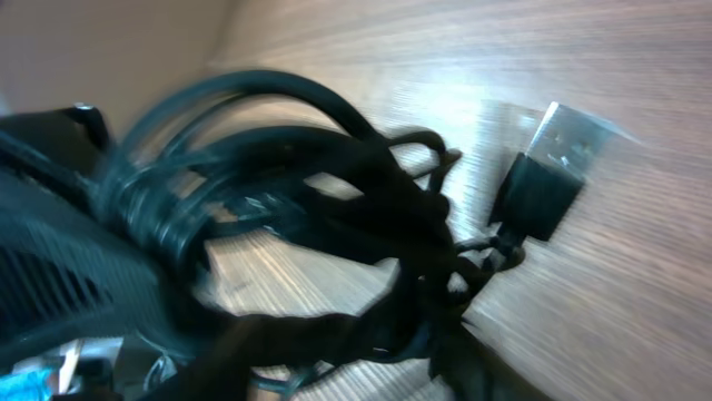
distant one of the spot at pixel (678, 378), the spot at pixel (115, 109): the spot at pixel (115, 109)
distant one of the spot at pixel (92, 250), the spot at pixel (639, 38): the spot at pixel (639, 38)
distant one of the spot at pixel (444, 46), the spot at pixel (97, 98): the spot at pixel (97, 98)
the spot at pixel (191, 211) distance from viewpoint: 8.0 cm
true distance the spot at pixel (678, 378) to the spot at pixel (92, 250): 21.7 cm
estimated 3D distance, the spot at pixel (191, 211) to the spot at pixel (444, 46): 27.7 cm
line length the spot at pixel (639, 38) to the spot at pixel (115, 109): 86.5 cm
